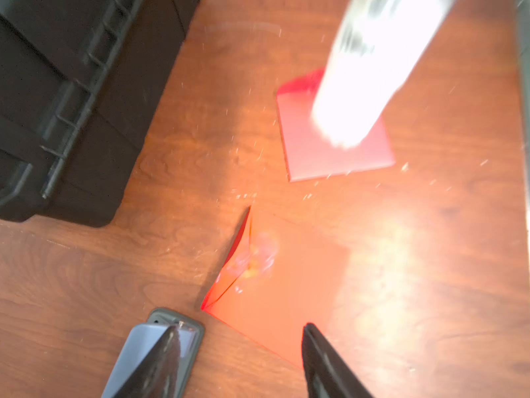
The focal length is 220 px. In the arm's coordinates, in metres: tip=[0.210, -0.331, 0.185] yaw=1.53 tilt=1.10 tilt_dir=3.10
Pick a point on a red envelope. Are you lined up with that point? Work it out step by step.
Red envelope: at (273, 291)
Where the gripper would land if lowered vertically: (245, 360)
Gap right in the image ≈ 0.033 m
Gap up in the image ≈ 0.062 m
Image right, in the arm's axes = (cos(yaw), sin(yaw)) = (cos(1.53), sin(1.53)) = (0.041, 0.999)
Image up, in the arm's axes = (-sin(yaw), cos(yaw)) = (-0.999, 0.041)
Move = gap right · image right + gap up · image up = 0.033 · (0.041, 0.999) + 0.062 · (-0.999, 0.041) = (-0.061, 0.036) m
New position = tip + move = (0.210, -0.331) + (-0.061, 0.036) = (0.149, -0.295) m
Length of the move = √((-0.061)² + 0.036²) = 0.071 m
Lined up (within 0.02 m)? 0.071 ≥ 0.02, so no
